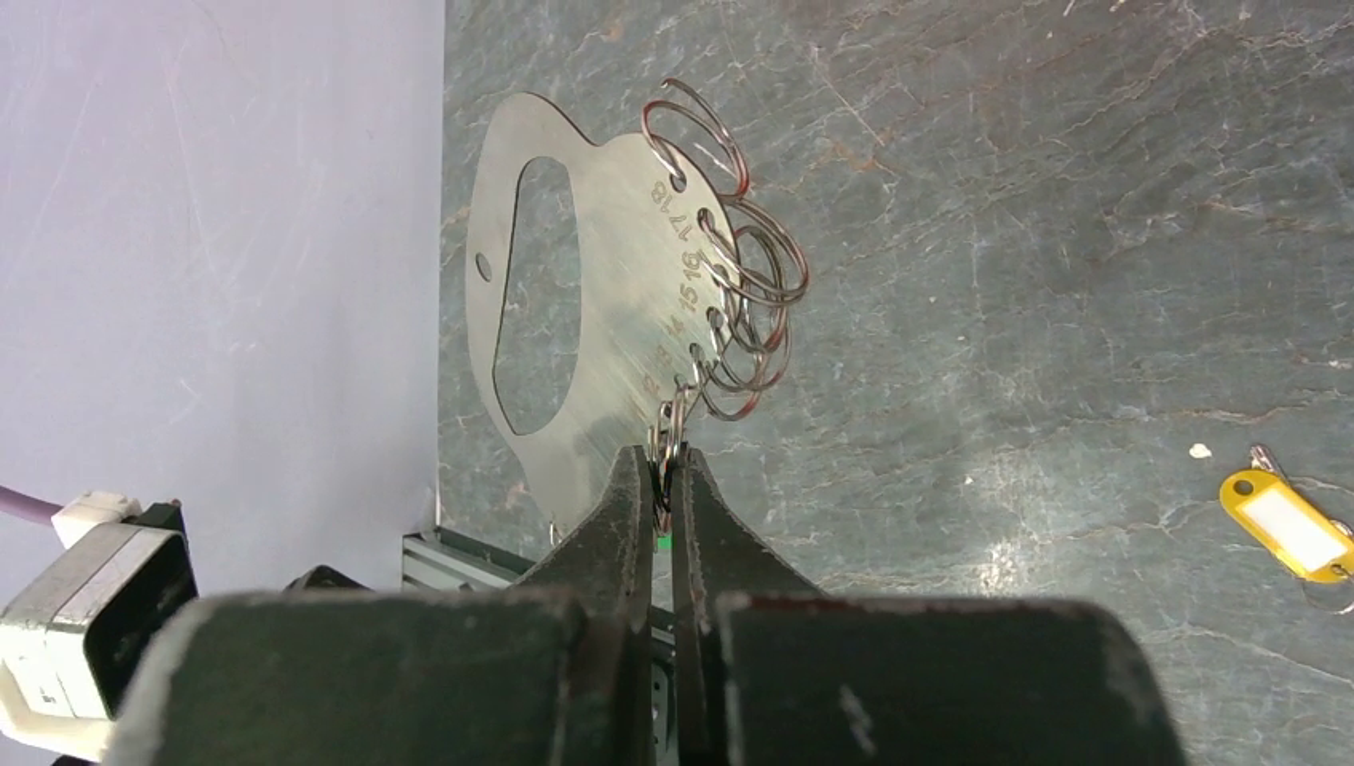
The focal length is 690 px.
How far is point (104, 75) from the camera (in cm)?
55.6
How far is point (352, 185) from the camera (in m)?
0.70
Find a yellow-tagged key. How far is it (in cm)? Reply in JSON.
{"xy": [1271, 511], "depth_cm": 26.9}
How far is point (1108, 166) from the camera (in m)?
0.31
